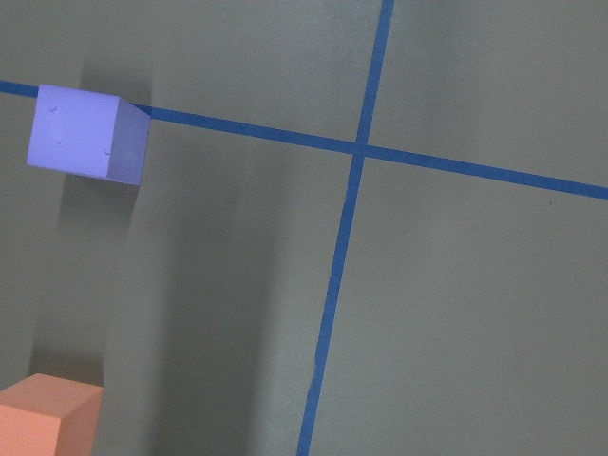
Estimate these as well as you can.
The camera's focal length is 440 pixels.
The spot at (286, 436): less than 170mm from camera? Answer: no
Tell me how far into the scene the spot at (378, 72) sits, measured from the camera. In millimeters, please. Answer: 372mm
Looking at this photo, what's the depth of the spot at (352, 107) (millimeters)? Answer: 372mm
